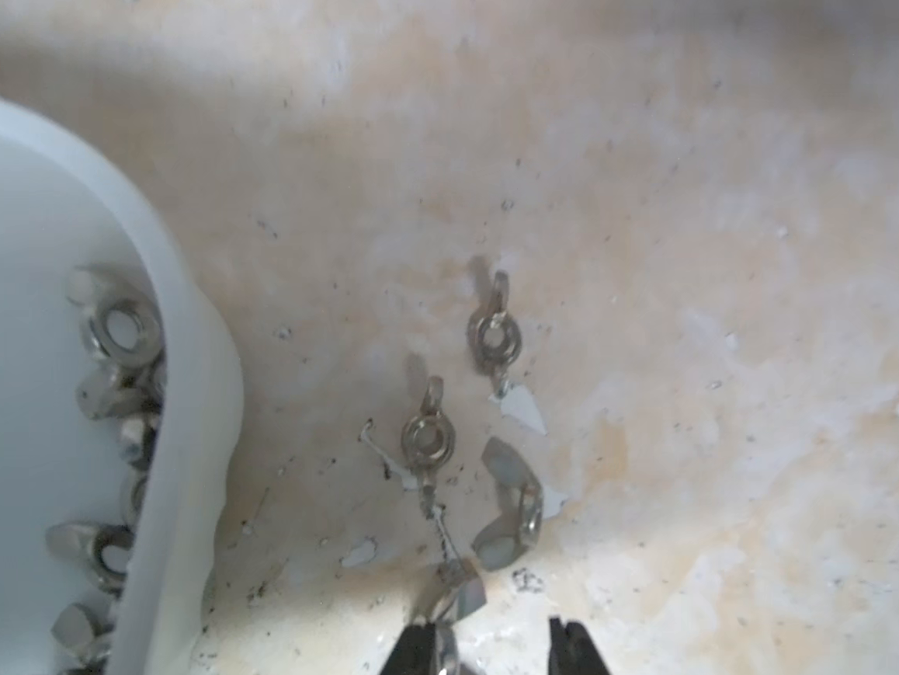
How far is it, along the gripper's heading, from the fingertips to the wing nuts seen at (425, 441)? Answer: Around 6.8 cm.
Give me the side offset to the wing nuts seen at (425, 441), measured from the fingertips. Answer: 2.5 cm left.
